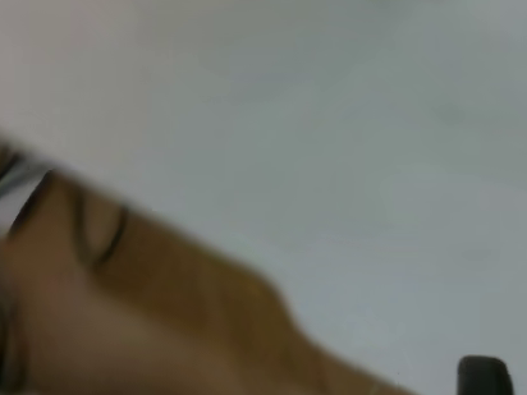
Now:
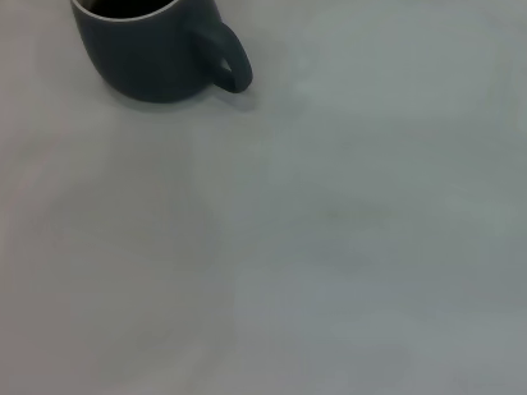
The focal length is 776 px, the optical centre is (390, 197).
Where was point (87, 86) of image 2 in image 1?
out of view
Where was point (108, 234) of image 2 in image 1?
[252, 74]
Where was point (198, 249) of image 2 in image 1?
[329, 111]
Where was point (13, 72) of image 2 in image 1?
out of view
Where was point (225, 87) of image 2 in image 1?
out of view
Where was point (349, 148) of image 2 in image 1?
[492, 50]
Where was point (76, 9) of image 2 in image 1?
out of view
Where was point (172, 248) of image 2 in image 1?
[305, 103]
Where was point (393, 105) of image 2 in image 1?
out of view
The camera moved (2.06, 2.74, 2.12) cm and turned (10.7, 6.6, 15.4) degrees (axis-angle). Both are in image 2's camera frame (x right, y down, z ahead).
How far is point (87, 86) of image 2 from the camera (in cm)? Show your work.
In image 1: out of view, so can't triangulate
Depth ≈ 58.2 cm
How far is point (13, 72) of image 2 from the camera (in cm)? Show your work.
In image 1: out of view, so can't triangulate
Depth ≈ 58.8 cm
